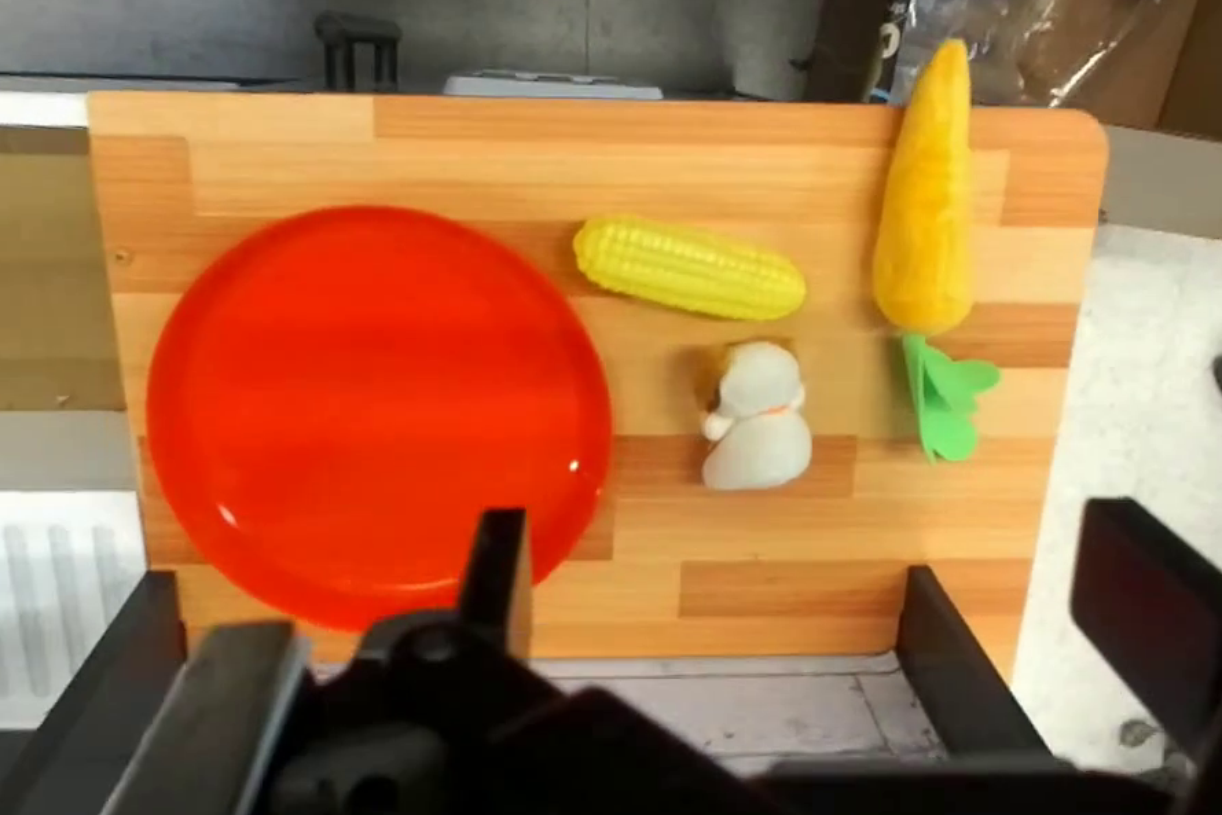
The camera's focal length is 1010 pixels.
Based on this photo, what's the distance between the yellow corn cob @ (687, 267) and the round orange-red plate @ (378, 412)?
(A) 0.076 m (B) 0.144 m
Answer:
(B)
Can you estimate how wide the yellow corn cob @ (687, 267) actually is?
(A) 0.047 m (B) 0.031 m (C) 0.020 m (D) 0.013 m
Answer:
(B)
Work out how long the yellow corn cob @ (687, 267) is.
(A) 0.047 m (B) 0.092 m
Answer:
(B)
